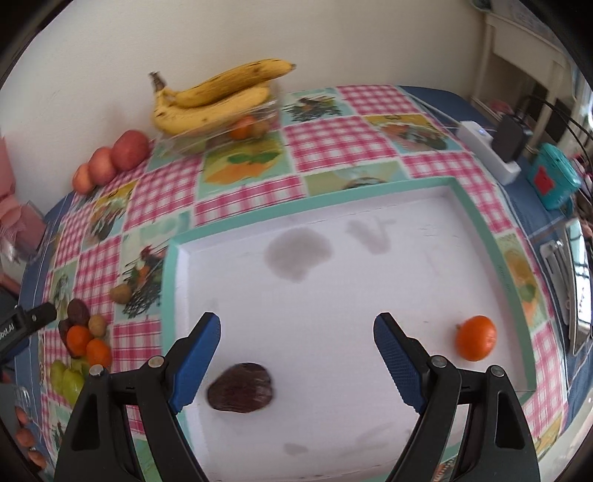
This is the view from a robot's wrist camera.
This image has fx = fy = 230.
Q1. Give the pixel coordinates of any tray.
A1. (482, 230)

